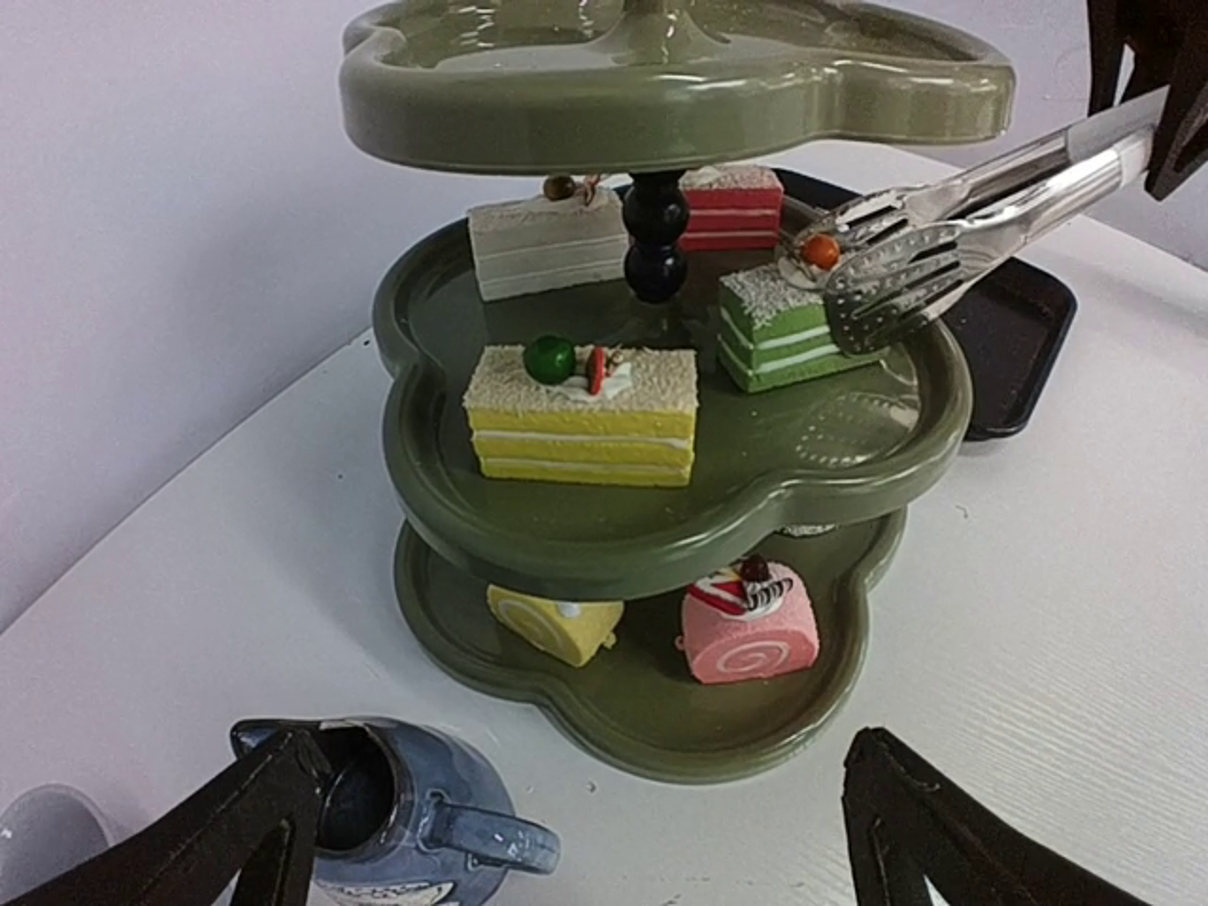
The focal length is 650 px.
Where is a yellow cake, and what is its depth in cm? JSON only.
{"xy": [582, 412], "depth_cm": 17.7}
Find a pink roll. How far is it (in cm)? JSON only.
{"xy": [750, 625], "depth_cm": 25.0}
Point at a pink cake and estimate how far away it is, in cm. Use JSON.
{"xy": [733, 206], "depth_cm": 27.5}
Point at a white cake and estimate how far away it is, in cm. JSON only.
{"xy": [548, 242], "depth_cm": 26.6}
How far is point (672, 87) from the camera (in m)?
0.098
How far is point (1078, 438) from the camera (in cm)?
34.7
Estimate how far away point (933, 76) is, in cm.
10.6
